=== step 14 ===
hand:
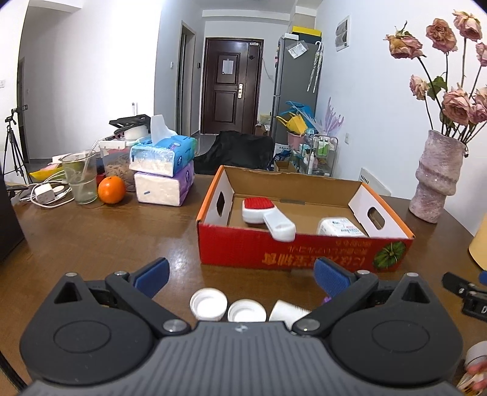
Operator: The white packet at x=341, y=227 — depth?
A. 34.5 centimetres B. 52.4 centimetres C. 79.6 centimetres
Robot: A
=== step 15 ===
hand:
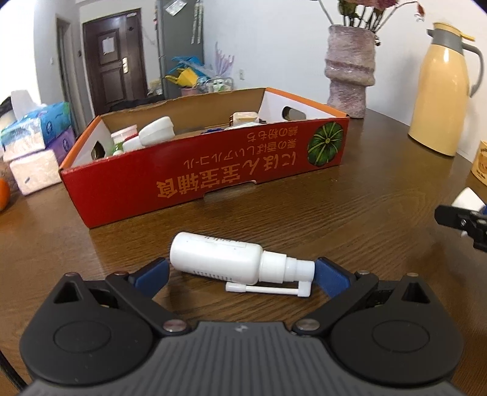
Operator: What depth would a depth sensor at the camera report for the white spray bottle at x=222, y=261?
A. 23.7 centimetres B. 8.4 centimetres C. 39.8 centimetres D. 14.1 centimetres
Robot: D
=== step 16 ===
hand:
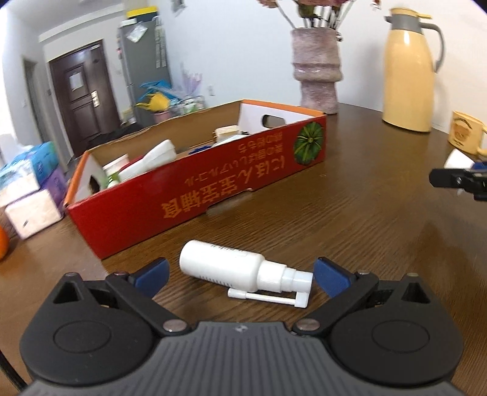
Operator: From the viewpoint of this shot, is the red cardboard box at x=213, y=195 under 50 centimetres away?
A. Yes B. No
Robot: A
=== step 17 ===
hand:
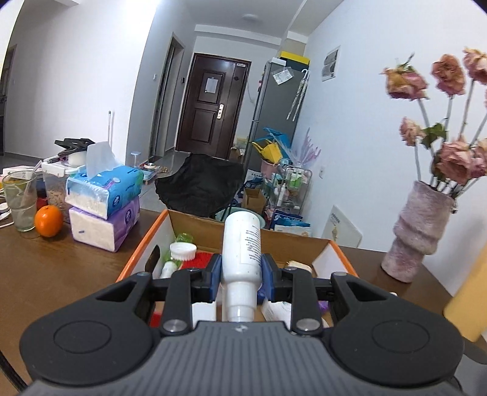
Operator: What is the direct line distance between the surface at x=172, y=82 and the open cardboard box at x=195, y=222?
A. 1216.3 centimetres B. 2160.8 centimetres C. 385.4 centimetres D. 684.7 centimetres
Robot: C
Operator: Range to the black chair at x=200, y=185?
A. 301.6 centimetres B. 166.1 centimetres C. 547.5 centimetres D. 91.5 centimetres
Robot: B
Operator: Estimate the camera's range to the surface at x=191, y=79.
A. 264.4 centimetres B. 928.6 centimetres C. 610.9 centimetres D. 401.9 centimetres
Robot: D
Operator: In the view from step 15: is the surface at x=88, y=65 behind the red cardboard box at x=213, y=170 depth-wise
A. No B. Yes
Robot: B
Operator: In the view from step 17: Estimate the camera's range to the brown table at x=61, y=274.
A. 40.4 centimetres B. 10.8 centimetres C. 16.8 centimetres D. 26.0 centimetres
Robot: D
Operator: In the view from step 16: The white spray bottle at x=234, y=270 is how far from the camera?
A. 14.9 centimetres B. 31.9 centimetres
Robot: A
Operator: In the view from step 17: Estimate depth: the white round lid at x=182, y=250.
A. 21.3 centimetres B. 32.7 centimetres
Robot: B
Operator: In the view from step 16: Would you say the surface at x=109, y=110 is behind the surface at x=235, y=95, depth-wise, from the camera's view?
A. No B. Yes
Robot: B
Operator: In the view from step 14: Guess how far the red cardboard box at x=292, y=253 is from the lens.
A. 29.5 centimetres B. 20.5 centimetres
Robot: A
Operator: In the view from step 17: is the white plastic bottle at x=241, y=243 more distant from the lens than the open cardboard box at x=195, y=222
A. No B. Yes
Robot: A
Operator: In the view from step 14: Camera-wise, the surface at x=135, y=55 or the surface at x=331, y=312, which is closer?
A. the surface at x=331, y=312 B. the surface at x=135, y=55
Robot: A
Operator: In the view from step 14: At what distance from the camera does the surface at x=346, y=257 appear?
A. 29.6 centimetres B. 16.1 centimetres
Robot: A
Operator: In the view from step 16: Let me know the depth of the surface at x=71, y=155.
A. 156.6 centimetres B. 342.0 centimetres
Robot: B
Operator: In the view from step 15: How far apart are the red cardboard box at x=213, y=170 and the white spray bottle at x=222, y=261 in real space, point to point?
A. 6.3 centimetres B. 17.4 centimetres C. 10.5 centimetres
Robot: C
